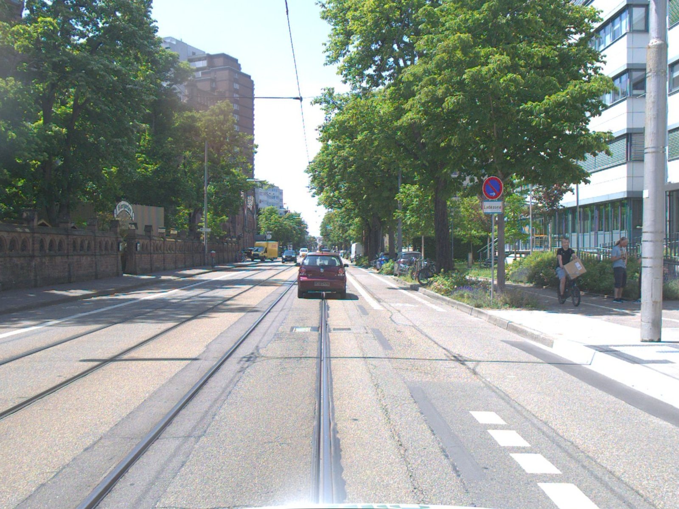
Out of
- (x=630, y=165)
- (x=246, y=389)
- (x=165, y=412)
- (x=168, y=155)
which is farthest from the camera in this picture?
(x=168, y=155)

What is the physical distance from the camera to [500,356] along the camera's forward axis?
34.3 ft

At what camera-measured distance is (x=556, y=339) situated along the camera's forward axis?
11766 millimetres

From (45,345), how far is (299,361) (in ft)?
15.1

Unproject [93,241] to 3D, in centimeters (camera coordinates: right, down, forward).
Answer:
(-1184, -61, 3293)

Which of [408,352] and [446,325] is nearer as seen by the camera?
[408,352]

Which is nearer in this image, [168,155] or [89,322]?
[89,322]

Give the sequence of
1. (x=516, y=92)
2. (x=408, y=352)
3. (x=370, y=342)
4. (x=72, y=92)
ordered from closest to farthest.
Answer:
(x=408, y=352), (x=370, y=342), (x=516, y=92), (x=72, y=92)

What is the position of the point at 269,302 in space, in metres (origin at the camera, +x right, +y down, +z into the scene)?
(-2.19, 1.43, 21.30)

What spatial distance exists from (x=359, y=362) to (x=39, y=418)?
4458mm

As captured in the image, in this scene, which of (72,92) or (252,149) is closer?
(72,92)

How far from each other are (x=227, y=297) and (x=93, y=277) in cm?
1300

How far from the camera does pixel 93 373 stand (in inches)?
343

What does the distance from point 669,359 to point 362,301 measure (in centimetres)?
1224

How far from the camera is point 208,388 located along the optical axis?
770 cm

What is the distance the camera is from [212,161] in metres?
73.0

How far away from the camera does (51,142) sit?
28810 mm

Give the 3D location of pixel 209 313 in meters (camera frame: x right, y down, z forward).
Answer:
(-3.19, 1.38, 16.79)

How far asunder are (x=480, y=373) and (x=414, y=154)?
20519 mm

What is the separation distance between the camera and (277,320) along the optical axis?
15.2 m

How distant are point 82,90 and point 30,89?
393 cm

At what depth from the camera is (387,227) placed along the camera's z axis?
58006mm

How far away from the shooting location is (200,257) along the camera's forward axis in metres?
61.1
